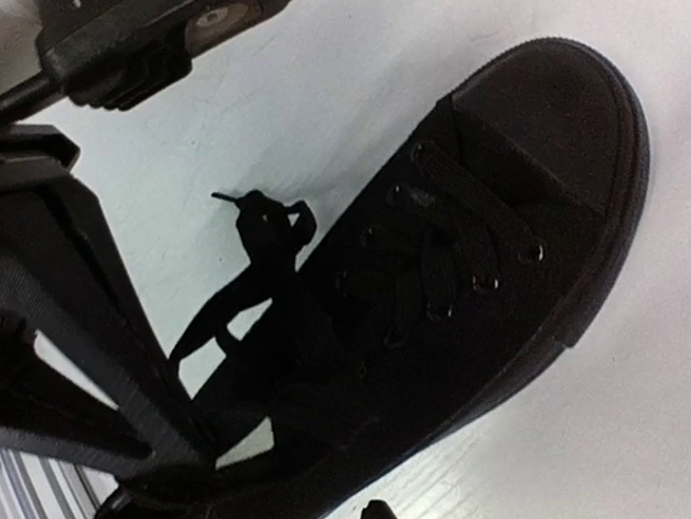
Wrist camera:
closer to camera: the spot at (511, 394) or the spot at (103, 283)?
spot at (103, 283)
How much distance separates the camera from the spot at (541, 392)? Give it in inches. Just the number.
6.6
Need the closer of the spot at (445, 118) and the spot at (185, 225) to the camera.
spot at (445, 118)
Distance of the spot at (63, 83) from the lens? Give it in inches. Just the number.
3.1
Depth estimate for the spot at (343, 237), please. Give it in inches. Just the number.
6.5
Please estimate how far the spot at (445, 118) lies from the spot at (511, 394). Give it in inches. Just the number.
3.7
The spot at (343, 237) from the spot at (185, 225), distance? Give it in inches. Just the number.
4.8
I'm wondering how far the spot at (541, 392) is from the spot at (63, 83). Give it in inches. Just the number.
6.8
